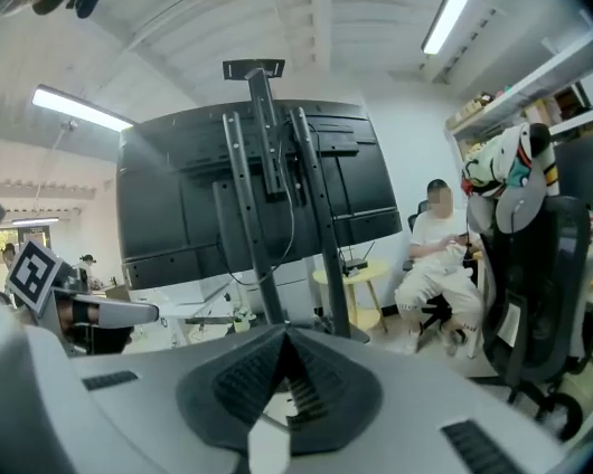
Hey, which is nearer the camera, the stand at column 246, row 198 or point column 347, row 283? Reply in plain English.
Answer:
That's the stand at column 246, row 198.
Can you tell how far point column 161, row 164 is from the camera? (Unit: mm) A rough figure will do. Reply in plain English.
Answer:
The camera is 484 mm from point column 161, row 164.
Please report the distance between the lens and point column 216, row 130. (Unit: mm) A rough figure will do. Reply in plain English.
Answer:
The camera is 460 mm from point column 216, row 130.
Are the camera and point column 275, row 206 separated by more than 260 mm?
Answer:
yes
